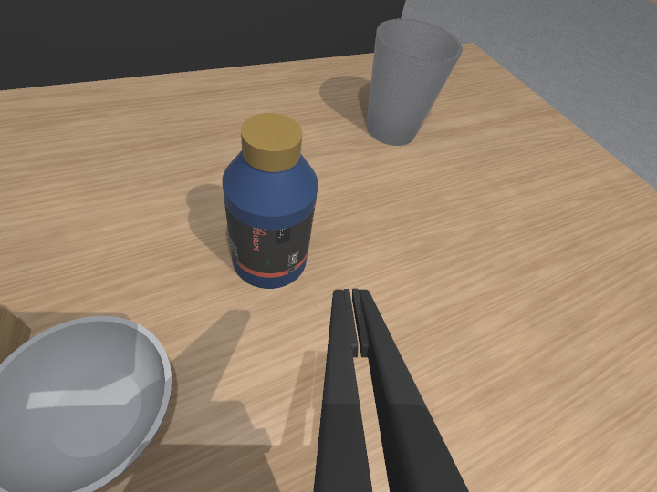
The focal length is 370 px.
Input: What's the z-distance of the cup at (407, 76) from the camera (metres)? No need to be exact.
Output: 0.30
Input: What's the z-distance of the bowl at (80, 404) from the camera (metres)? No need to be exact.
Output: 0.19
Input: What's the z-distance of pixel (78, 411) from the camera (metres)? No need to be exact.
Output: 0.19
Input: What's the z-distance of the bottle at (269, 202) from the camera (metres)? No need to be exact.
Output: 0.19
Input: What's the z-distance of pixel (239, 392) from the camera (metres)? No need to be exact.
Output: 0.21
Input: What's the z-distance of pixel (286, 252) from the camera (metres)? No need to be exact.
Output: 0.23
